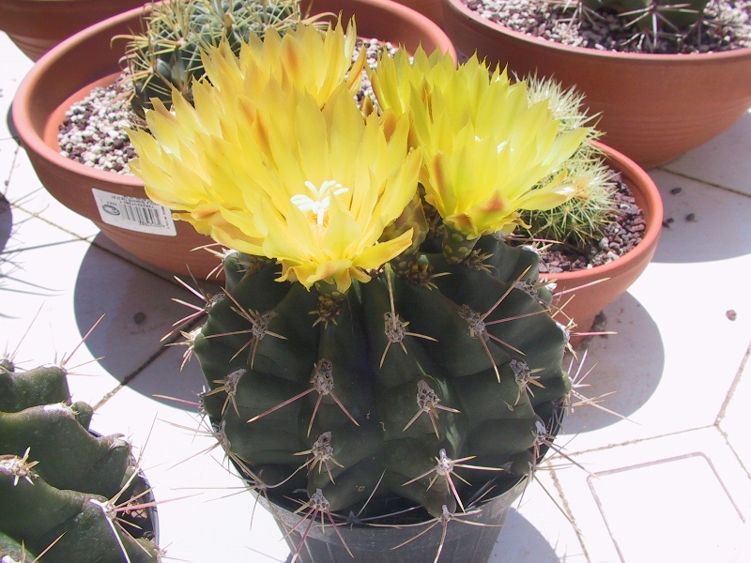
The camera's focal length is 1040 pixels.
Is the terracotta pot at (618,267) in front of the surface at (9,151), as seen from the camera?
Yep

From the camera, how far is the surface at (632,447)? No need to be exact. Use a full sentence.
From the look of it, the surface at (632,447) is 19 inches from the camera.

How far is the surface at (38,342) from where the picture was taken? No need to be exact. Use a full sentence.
From the look of it, the surface at (38,342) is 21 inches from the camera.

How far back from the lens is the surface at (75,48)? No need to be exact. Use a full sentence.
The depth of the surface at (75,48) is 23 inches.

